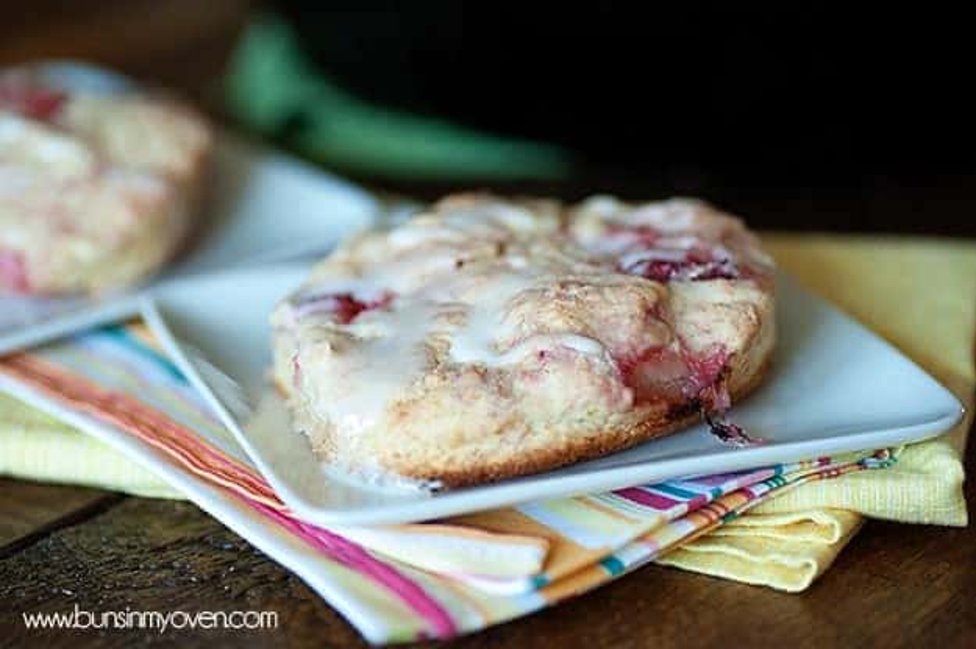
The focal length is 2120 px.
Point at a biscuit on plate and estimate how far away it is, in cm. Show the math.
Pixel: (520, 336)
Endpoints: (277, 373), (773, 298)
Size in the image = √((773 - 277)² + (373 - 298)²) = 502 px
Physical size ≈ 9.0 cm
Distance from the camera = focal length · physical size / size in the image = 2120 · 9.0 / 502 = 38.0 cm
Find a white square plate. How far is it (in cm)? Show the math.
Pixel: (784, 407)
Endpoints: (178, 364), (959, 414)
Size in the image = √((959 - 178)² + (414 - 364)²) = 783 px
Physical size ≈ 14.5 cm
Distance from the camera = focal length · physical size / size in the image = 2120 · 14.5 / 783 = 39.3 cm
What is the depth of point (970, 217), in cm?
54.5
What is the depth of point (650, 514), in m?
0.360
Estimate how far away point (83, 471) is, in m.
0.400
